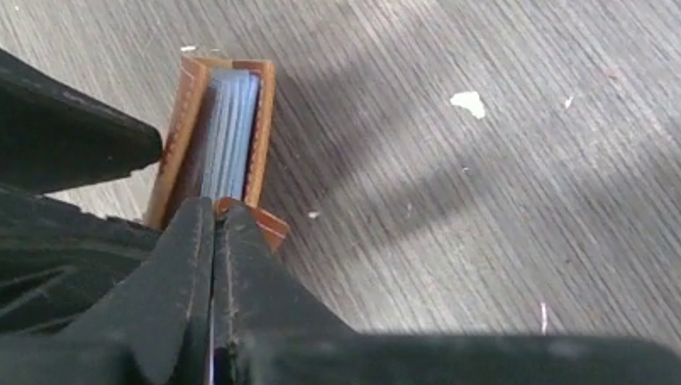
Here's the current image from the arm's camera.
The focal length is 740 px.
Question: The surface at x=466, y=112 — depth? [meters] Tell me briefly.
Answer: The range from the camera to the surface at x=466, y=112 is 0.225 meters.

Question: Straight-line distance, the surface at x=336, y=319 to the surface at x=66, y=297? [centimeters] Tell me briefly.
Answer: The distance separating the surface at x=336, y=319 and the surface at x=66, y=297 is roughly 10.3 centimeters.

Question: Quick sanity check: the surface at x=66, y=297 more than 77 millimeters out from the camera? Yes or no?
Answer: Yes.

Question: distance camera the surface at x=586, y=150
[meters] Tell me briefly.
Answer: Measured from the camera, the surface at x=586, y=150 is 0.212 meters away.

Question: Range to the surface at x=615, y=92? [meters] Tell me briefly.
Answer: The depth of the surface at x=615, y=92 is 0.208 meters.

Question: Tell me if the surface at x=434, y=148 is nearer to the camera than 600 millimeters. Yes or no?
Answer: Yes.

